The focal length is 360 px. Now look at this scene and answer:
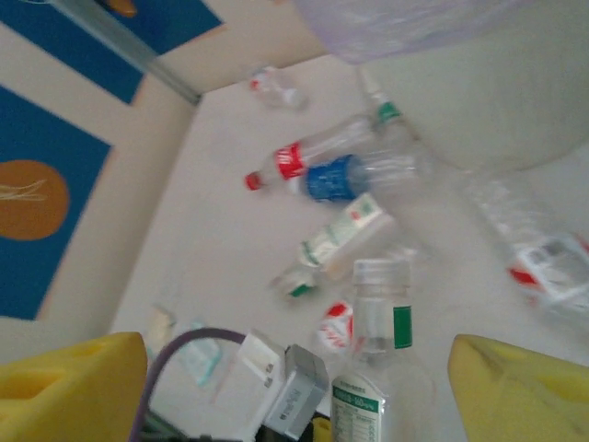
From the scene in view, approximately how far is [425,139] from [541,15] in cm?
21.0

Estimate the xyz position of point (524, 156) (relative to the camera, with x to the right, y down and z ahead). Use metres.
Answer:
(0.244, -0.069, 0.378)

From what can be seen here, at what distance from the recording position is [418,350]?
395 millimetres

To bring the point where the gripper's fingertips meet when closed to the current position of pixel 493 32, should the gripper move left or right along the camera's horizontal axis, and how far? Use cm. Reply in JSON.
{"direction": "right", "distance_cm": 12.9}

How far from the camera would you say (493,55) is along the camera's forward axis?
0.25 m

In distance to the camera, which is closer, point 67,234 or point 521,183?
point 521,183

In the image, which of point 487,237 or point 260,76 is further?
point 260,76

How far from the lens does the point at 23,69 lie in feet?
2.32

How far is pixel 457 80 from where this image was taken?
0.930 feet

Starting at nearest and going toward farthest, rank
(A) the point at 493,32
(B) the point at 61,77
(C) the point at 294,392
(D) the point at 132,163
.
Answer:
(C) the point at 294,392, (A) the point at 493,32, (B) the point at 61,77, (D) the point at 132,163

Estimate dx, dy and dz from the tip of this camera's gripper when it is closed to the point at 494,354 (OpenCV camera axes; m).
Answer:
(0.043, -0.005, -0.016)

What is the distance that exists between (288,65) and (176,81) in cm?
33.3

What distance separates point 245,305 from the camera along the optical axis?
57.4cm

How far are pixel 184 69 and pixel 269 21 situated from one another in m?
0.32

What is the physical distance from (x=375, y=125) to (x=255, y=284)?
0.30 metres

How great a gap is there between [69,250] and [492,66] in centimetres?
83.3

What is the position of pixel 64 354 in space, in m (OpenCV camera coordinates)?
(-0.049, 0.029, 0.077)

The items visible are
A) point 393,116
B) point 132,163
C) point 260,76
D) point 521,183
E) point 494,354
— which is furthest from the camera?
point 132,163

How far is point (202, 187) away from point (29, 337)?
46.0 centimetres

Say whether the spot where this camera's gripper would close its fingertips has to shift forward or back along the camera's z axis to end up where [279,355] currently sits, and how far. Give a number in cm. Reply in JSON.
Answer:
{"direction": "forward", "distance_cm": 13.1}

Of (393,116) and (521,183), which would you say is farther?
(393,116)

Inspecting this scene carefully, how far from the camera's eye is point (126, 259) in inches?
34.41

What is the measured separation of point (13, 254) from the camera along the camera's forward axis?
70.1 cm

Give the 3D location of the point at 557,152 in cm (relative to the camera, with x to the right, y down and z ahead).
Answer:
(27.8, -7.2, 37.7)

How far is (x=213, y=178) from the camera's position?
0.77m

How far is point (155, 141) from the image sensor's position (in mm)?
929

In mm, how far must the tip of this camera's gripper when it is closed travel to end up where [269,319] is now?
456
